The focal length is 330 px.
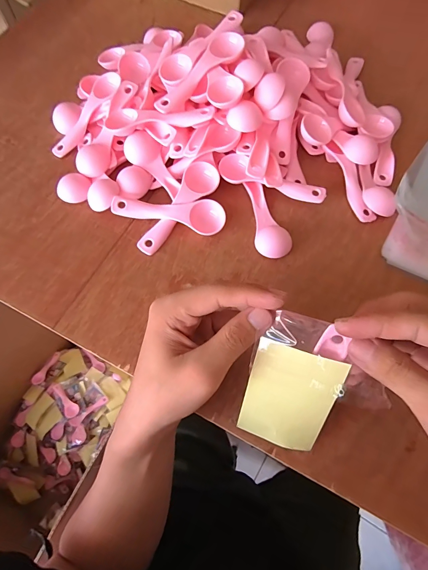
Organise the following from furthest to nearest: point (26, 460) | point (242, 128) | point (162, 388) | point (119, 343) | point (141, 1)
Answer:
point (26, 460), point (141, 1), point (242, 128), point (119, 343), point (162, 388)

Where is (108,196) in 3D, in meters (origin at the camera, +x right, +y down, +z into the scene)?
(-0.112, -0.093, 0.350)

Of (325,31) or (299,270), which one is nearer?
(299,270)

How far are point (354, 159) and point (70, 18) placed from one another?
470mm

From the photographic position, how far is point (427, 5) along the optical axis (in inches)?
20.39

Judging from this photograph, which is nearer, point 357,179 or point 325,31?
point 357,179

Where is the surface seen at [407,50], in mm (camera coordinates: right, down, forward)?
(278, -337, 476)

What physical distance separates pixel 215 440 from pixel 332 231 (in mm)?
385

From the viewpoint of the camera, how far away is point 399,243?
33.9 centimetres

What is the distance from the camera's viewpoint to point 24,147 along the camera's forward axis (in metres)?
0.398

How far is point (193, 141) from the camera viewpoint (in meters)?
0.348

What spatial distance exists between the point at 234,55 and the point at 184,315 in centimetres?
29.7

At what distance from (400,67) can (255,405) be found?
0.501m

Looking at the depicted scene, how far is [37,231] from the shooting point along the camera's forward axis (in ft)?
1.135

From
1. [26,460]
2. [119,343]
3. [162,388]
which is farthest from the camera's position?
[26,460]

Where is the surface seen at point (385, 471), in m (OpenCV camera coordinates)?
(0.138, 0.150, 0.267)

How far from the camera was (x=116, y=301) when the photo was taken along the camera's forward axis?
32.2 cm

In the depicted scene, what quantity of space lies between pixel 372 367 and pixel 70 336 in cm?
25.0

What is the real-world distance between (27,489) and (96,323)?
1.067 m

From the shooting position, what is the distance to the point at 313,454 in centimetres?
26.9

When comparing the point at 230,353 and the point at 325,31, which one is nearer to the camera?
the point at 230,353

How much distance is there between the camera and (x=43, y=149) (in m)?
0.395

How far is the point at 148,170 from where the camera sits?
14.17 inches
